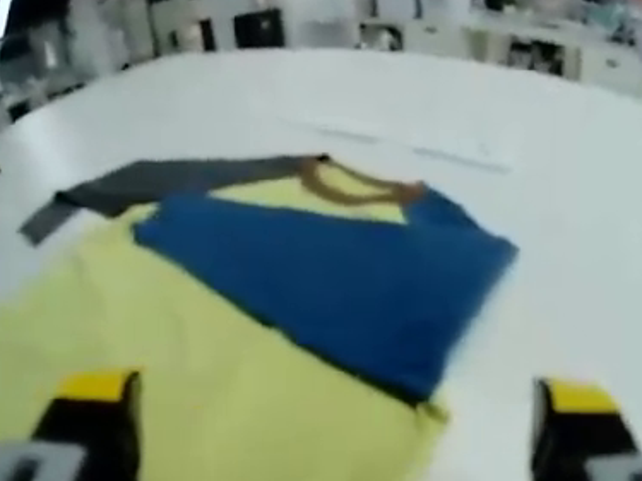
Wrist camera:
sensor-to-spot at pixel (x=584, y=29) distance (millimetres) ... 3351
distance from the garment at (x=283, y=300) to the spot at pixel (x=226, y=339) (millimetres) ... 47
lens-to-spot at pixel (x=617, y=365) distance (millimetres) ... 160
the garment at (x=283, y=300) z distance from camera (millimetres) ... 240
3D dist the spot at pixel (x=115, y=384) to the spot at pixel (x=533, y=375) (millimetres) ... 205
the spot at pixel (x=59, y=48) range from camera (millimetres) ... 3890
